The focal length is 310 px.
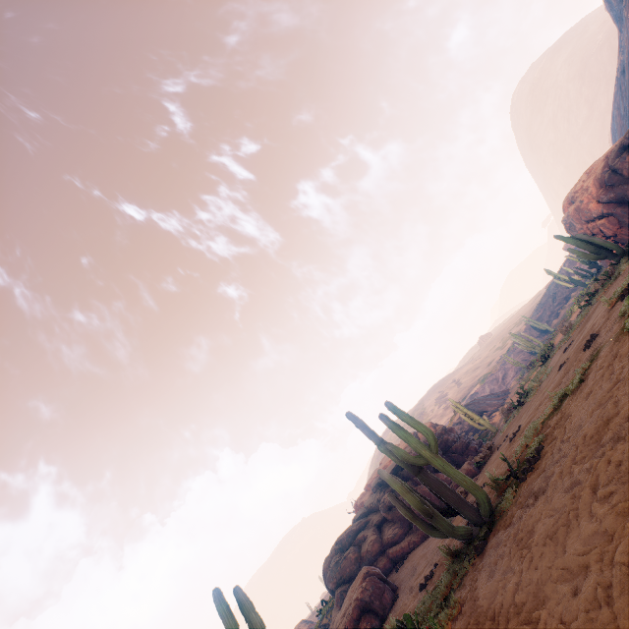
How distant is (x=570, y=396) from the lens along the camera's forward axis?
7172 millimetres

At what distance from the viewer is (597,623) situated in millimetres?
2027

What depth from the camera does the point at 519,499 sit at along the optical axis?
5.63m

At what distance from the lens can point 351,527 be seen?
63.0 ft

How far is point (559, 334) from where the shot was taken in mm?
25406

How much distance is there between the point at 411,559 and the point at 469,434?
20349 mm

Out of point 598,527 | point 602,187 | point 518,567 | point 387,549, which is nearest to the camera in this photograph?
point 598,527

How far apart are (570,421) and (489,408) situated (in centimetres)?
2974

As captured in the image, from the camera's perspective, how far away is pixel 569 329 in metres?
16.3

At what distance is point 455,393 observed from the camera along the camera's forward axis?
69250 millimetres

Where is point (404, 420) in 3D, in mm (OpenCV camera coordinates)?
(2203, 2588, 7703)

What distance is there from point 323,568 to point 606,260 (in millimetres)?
28300

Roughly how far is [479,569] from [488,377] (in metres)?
61.3

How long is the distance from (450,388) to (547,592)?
257 ft

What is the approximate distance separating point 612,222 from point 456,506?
80.4 ft

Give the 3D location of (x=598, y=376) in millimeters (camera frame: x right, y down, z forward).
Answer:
(5409, 1191, 6000)

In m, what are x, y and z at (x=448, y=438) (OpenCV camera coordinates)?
(8.21, 7.61, 19.25)

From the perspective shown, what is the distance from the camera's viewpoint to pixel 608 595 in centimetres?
211

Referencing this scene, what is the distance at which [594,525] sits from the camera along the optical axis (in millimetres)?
2795

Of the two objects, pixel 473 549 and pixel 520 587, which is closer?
pixel 520 587

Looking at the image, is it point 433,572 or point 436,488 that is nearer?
point 436,488

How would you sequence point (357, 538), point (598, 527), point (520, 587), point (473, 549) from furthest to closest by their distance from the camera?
point (357, 538), point (473, 549), point (520, 587), point (598, 527)

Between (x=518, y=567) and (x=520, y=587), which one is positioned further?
(x=518, y=567)
